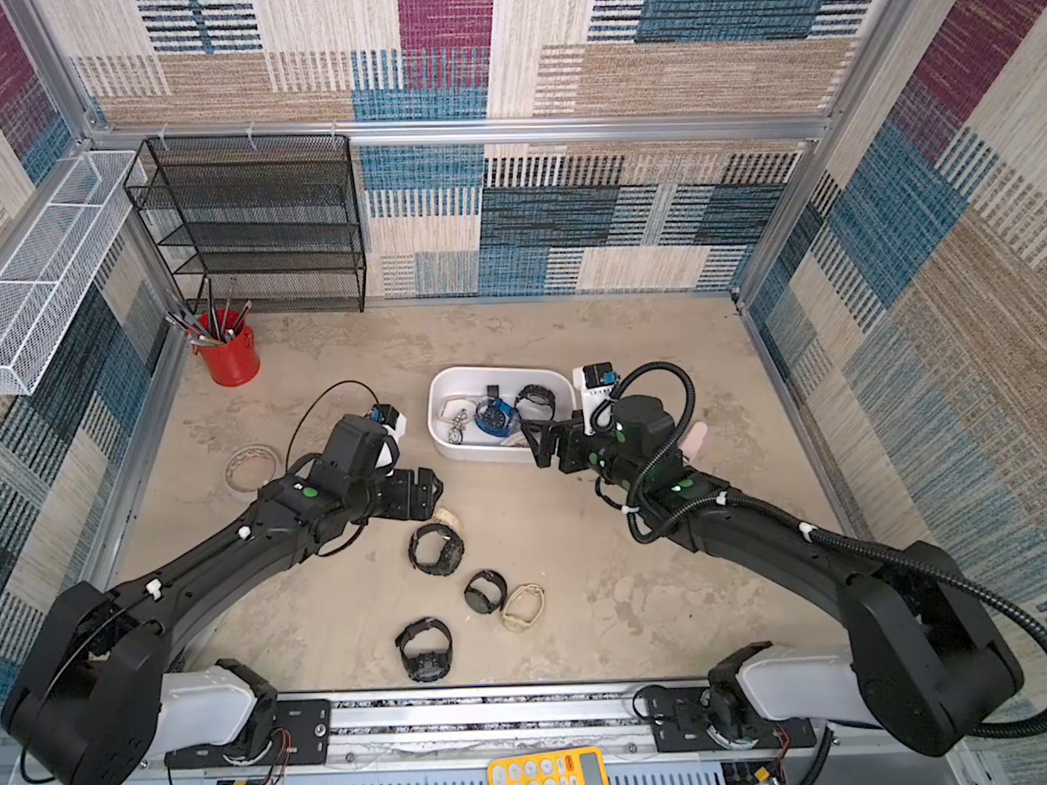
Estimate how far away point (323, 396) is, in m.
0.833
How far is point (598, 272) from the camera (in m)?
1.235
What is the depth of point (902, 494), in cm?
85.7
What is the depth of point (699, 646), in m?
0.816
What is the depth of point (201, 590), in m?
0.483
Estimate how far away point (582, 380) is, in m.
0.786
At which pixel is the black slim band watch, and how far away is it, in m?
(486, 591), 0.864 m
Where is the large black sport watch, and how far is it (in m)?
(451, 557), 0.856 m
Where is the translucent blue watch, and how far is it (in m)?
(499, 418), 1.037 m
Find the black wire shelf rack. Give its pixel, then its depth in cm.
(296, 237), 115.1 cm
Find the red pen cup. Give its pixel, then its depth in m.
(230, 352), 1.061 m
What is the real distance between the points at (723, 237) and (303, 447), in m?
0.892
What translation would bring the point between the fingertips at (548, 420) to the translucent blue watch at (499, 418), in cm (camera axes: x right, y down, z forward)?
-5.7, 1.2, 15.6
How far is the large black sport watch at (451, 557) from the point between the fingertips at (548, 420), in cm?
24.4
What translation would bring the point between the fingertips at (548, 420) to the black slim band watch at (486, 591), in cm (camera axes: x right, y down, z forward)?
-9.4, 24.8, -1.7
